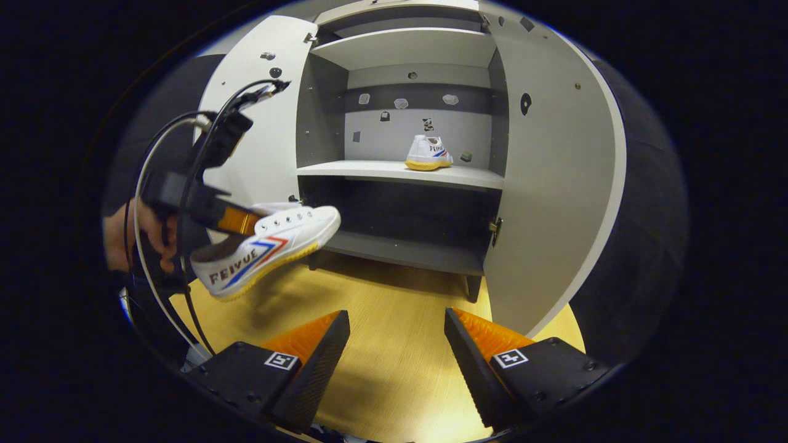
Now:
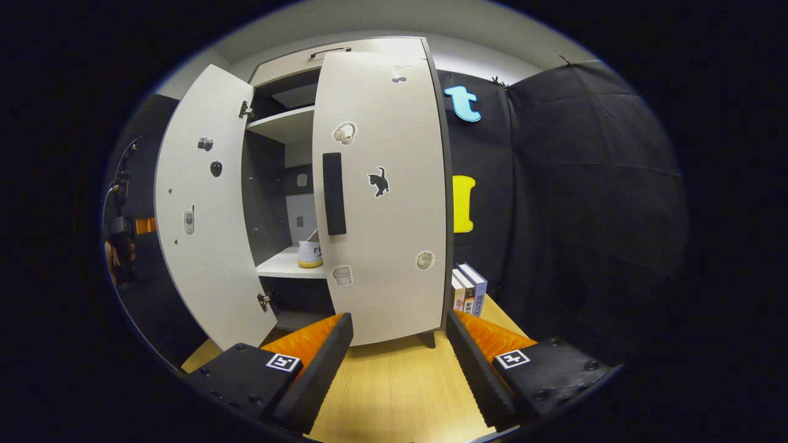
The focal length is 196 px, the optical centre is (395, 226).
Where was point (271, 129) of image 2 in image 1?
[337, 54]
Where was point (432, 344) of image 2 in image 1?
[474, 297]
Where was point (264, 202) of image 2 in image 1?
[321, 112]
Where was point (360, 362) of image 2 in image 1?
[385, 297]
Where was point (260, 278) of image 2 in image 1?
[299, 178]
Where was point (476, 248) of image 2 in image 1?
hidden
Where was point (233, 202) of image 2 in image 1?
[286, 101]
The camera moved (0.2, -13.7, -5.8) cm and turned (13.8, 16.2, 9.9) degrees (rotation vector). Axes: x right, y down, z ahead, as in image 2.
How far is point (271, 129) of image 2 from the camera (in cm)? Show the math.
Same point in image 1: (337, 54)
Lens distortion: too large to triangulate
Depth by eye ~ 43.6 cm
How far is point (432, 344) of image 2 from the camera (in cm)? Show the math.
Same point in image 1: (474, 297)
Lens distortion: too large to triangulate
Depth by eye ~ 47.8 cm
